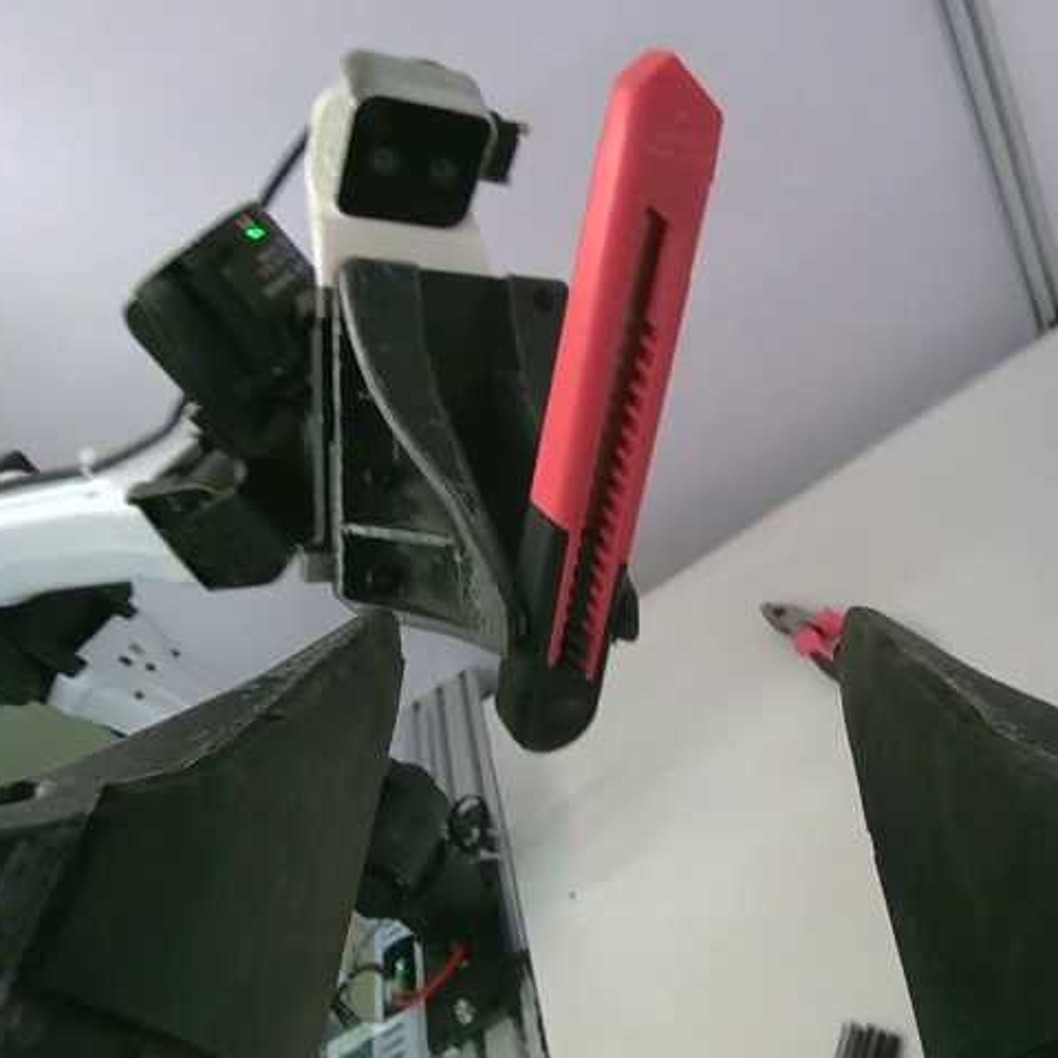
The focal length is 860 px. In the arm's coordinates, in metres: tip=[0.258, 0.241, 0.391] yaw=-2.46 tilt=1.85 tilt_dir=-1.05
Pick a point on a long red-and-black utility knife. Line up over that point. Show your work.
Long red-and-black utility knife: at (657, 153)
Spot straight below the gripper: below the picture
Offset right in the picture ≈ 0.040 m
Offset up in the picture ≈ 0.048 m
Picture right, in the arm's axes = (cos(yaw), sin(yaw)) = (cos(-2.46), sin(-2.46)) = (-0.777, -0.630)
Picture up, in the arm's axes = (-sin(yaw), cos(yaw)) = (0.630, -0.777)
Move = offset right * picture right + offset up * picture up = 0.040 * (-0.777, -0.630) + 0.048 * (0.630, -0.777) = (-0.001, -0.062) m
Target = tip + move = (0.258, 0.241) + (-0.001, -0.062) = (0.257, 0.179) m
Length of the move = sqrt((-0.001)^2 + (-0.062)^2) = 0.062 m
Lined up before moving (within 0.02 m)? 0.062 >= 0.02, so no
